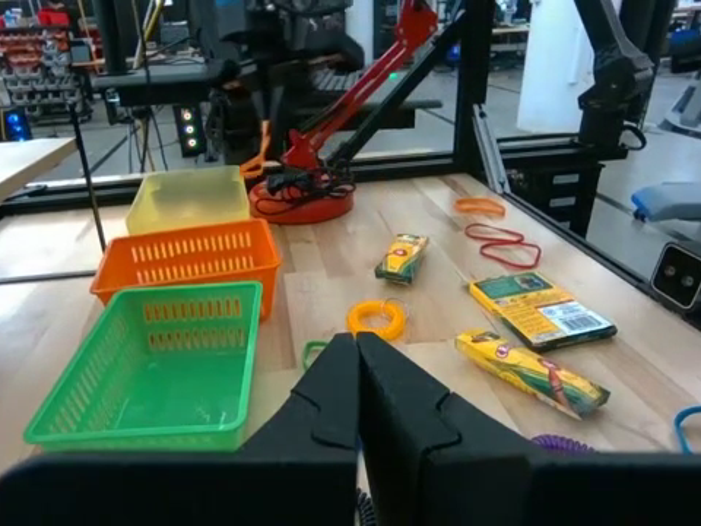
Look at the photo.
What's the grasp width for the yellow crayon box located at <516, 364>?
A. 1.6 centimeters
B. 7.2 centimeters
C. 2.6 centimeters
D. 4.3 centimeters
C. 2.6 centimeters
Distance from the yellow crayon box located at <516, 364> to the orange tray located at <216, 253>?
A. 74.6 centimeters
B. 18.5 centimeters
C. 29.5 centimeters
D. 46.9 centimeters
C. 29.5 centimeters
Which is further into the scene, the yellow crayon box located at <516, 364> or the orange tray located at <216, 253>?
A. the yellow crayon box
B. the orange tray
B. the orange tray
